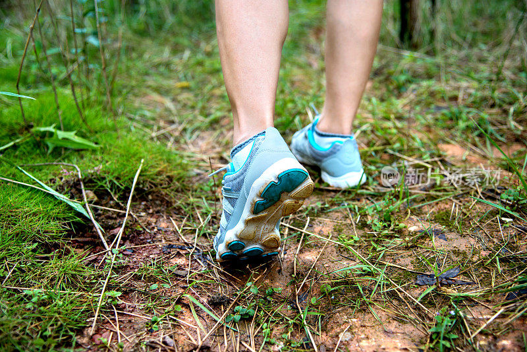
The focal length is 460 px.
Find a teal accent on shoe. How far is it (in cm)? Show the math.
Location: (279, 188)
Edges: (253, 211), (303, 170)
Size in the image = √((303 - 253)² + (211 - 170)²) = 65 px
Real size ≈ 7.7 cm
Distance from the camera = focal length · real size / size in the image = 460 · 7.7 / 65 = 54.5 cm
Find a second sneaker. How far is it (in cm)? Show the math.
Location: (329, 155)
Edges: (296, 132), (365, 180)
Size in the image = √((365 - 296)² + (180 - 132)²) = 84 px
Real size ≈ 15.2 cm
Distance from the camera = focal length · real size / size in the image = 460 · 15.2 / 84 = 83.2 cm
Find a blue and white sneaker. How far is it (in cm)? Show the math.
Location: (259, 196)
Edges: (236, 258), (279, 134)
Size in the image = √((279 - 236)² + (258 - 134)²) = 131 px
Real size ≈ 16.5 cm
Distance from the camera = focal length · real size / size in the image = 460 · 16.5 / 131 = 57.9 cm
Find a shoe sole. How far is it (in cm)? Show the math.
Location: (267, 211)
Edges: (232, 259), (299, 164)
Size in the image = √((299 - 232)² + (259 - 164)²) = 116 px
Real size ≈ 14.4 cm
Distance from the camera = focal length · real size / size in the image = 460 · 14.4 / 116 = 57.1 cm
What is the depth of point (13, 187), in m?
0.707
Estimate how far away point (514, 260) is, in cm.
61.4
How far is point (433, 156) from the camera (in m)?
0.915
